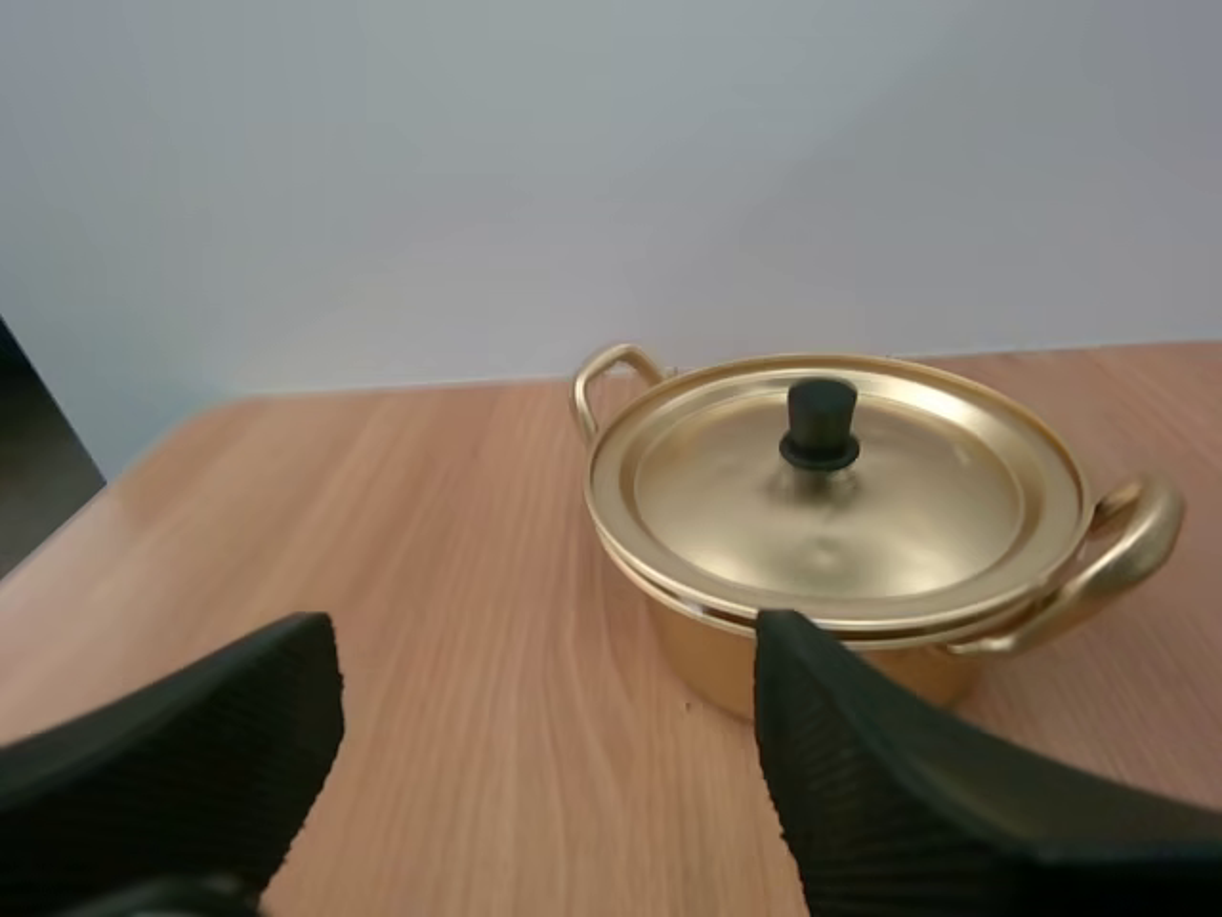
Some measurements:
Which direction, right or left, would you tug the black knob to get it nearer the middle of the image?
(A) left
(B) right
A
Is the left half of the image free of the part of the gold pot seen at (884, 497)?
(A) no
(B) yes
B
